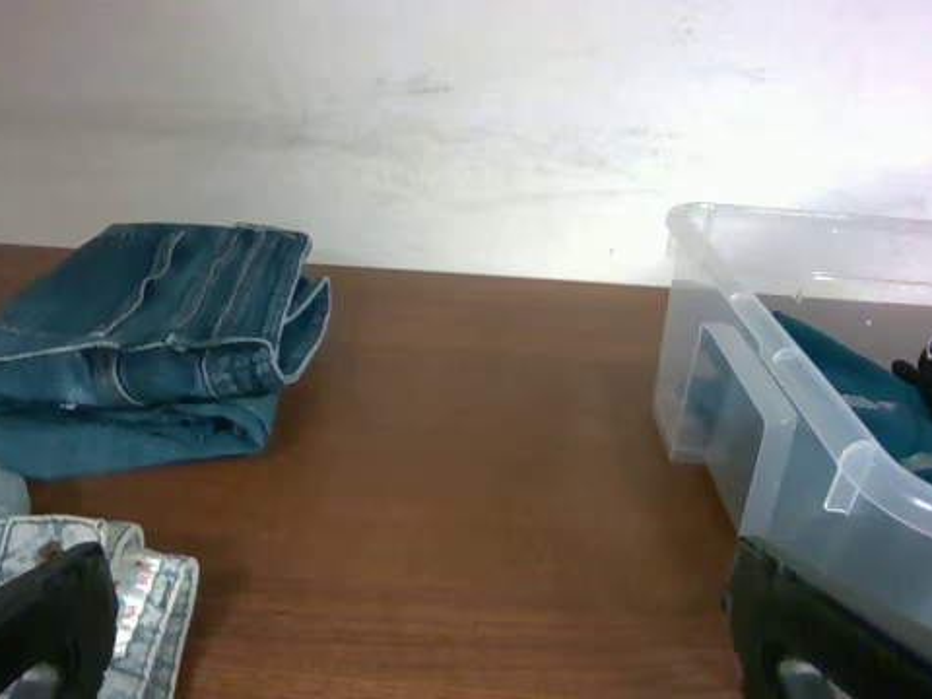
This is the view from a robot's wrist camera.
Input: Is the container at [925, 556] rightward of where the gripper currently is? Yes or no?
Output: yes
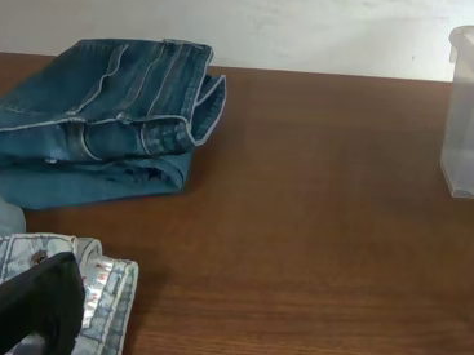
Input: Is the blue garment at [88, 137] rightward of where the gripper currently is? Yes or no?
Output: no
